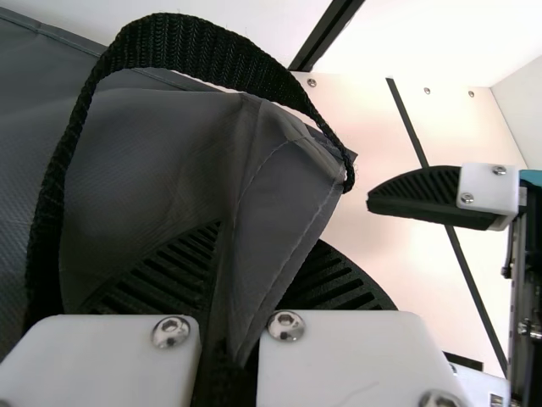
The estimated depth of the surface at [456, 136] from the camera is fifty-eight centimetres.
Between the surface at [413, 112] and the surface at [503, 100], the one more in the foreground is the surface at [413, 112].
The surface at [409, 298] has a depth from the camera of forty-one centimetres.
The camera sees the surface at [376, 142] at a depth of forty-eight centimetres.
